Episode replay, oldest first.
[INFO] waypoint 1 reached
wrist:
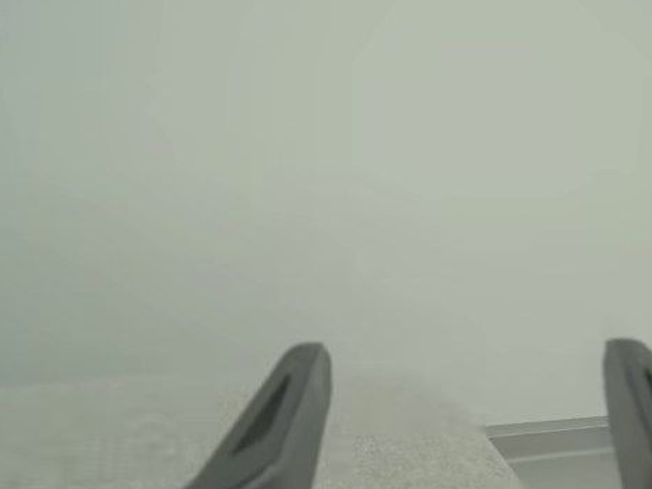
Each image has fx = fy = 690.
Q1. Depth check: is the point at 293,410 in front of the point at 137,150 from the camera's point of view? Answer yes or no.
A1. yes

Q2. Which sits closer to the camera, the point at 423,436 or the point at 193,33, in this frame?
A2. point at 423,436

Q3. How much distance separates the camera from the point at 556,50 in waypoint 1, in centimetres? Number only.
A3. 59

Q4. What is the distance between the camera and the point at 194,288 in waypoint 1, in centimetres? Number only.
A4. 64

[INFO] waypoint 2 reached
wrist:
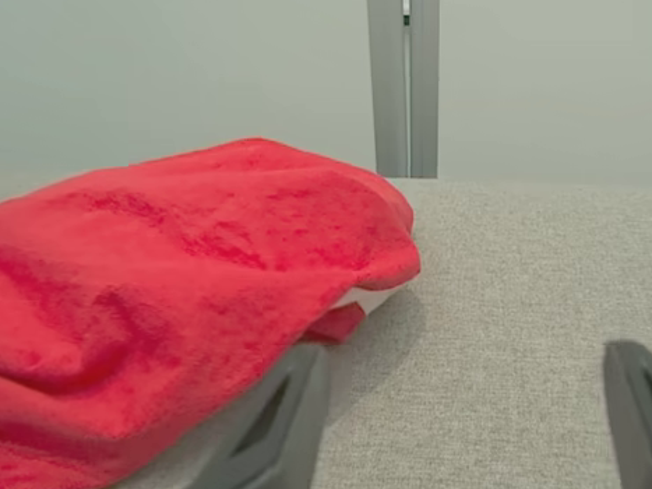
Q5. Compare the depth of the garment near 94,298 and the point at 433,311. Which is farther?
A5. point at 433,311

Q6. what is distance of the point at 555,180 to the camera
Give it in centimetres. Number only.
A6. 73

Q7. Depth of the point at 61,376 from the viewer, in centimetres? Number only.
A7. 25

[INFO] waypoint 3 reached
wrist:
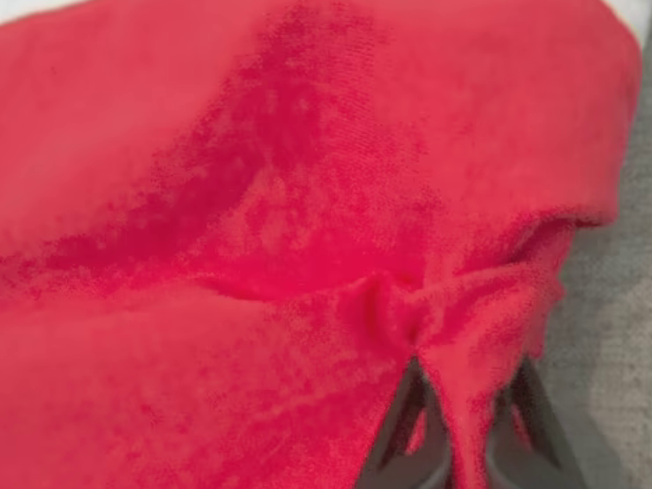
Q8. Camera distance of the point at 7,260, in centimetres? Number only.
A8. 15

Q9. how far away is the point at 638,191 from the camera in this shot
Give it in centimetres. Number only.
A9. 10

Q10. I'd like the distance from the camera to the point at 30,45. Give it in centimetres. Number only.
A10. 18

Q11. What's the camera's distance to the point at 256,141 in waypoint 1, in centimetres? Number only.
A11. 59

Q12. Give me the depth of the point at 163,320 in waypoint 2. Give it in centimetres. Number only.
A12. 25

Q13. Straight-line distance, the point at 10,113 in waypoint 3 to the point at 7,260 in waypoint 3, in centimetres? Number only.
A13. 4

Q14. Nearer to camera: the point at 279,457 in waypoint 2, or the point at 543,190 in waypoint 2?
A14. point at 279,457 in waypoint 2

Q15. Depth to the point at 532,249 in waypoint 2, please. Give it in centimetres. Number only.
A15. 36

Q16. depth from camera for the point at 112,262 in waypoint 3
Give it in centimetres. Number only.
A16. 14

